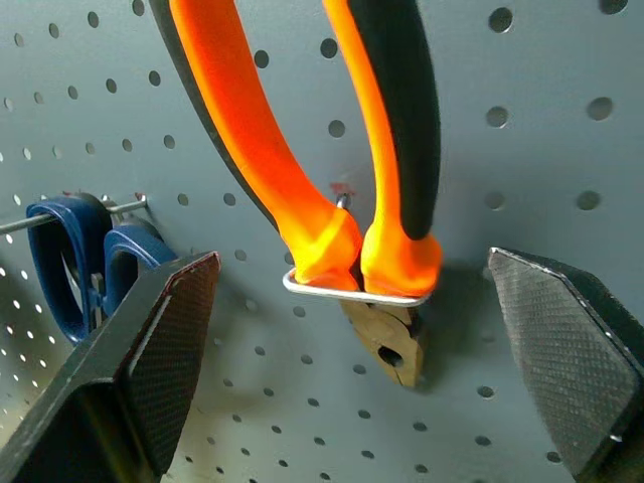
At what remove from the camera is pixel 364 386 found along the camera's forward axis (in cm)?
17.2

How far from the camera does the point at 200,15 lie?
2.61 inches

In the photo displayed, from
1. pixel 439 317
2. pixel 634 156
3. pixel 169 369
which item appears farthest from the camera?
pixel 439 317

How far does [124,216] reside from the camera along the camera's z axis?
0.182m

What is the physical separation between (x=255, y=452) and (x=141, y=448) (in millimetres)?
180

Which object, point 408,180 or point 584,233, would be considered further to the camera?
point 584,233

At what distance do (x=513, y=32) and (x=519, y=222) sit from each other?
2.13 inches

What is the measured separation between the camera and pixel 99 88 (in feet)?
0.529

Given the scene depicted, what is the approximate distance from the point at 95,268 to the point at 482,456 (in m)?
0.183

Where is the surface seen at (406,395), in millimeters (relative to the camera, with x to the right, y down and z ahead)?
(38, 65, 165)

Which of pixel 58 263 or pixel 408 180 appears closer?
pixel 408 180

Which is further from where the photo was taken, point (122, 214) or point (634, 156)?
point (122, 214)

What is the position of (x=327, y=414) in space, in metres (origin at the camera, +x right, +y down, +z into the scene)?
(0.006, 0.083, 0.188)

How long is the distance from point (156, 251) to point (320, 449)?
0.132 metres

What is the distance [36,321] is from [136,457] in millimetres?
237

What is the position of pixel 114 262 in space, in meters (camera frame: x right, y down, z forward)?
(-0.082, 0.009, 0.161)

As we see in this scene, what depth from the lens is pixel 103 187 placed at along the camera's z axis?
0.183 metres

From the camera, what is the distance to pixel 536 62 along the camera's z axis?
105mm

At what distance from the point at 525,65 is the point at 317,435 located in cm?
18.0

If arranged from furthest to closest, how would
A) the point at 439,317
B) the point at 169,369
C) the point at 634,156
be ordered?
the point at 439,317 > the point at 634,156 > the point at 169,369

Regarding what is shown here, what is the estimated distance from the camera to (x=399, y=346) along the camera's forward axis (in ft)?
0.430

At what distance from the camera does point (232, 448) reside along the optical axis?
0.751 ft

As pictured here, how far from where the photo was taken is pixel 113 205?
0.595 ft
